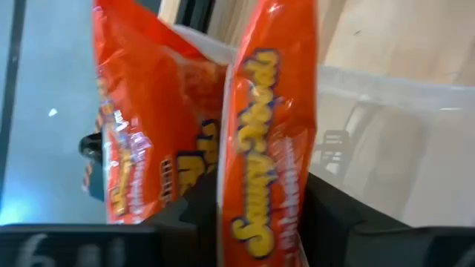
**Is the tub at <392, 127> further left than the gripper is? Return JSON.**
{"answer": false}

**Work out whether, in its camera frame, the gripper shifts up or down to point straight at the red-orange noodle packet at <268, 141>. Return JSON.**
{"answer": "up"}

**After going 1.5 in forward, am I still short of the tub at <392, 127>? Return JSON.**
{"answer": true}

